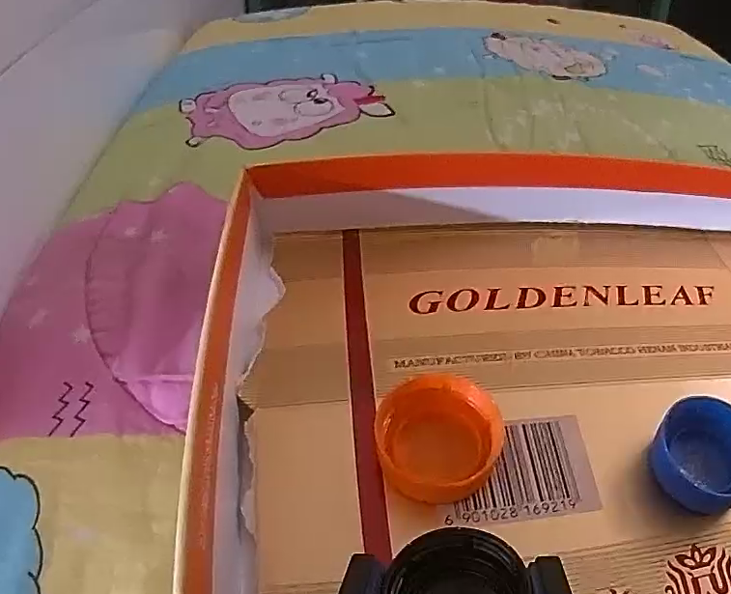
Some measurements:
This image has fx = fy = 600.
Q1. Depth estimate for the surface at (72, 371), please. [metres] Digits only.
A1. 0.183

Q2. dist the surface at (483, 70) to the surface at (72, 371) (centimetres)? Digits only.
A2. 30.7

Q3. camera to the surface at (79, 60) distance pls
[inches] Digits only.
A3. 11.9

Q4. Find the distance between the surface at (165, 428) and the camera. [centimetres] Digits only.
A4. 16.3

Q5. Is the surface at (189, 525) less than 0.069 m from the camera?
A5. no

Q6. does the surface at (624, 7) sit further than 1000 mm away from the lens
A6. yes

